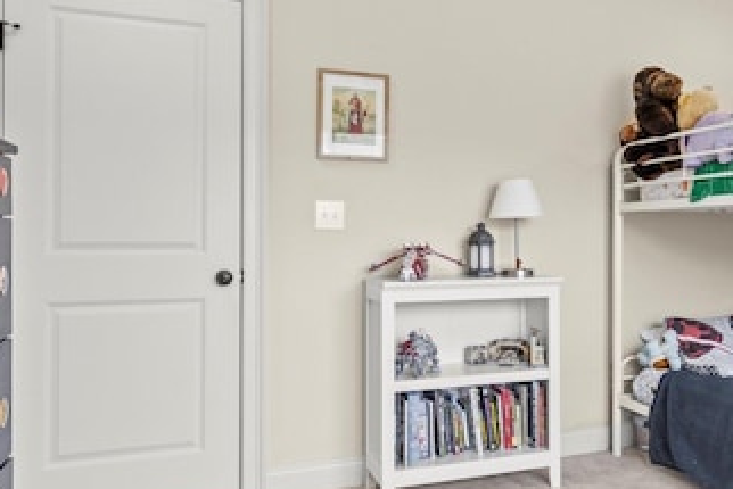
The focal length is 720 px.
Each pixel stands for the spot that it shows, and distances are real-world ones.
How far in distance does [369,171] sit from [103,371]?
1.26 m

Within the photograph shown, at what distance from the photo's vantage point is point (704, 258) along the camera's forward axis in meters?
3.52

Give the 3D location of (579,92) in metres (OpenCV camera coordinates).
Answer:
(1.02, -0.73, 3.34)

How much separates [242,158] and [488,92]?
1121 mm

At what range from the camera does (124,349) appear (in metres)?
2.87

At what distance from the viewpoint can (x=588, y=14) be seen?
3.34m

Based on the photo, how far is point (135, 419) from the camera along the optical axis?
9.47ft

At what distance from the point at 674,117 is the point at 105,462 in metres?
2.70

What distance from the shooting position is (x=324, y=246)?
3.05 metres

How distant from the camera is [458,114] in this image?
3.19 meters

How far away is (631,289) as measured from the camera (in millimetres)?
3416

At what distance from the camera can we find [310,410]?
3039 millimetres

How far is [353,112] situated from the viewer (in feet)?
10.0

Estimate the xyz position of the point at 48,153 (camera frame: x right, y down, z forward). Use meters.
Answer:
(-1.11, -0.33, 2.79)

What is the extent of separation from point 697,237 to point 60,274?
9.41 feet

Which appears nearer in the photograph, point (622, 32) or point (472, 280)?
point (472, 280)

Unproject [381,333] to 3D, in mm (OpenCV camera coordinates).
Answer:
(69, 338, 2794)

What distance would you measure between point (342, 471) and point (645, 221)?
1.85m

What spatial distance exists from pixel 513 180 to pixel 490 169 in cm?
17

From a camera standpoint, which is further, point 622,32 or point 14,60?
point 622,32
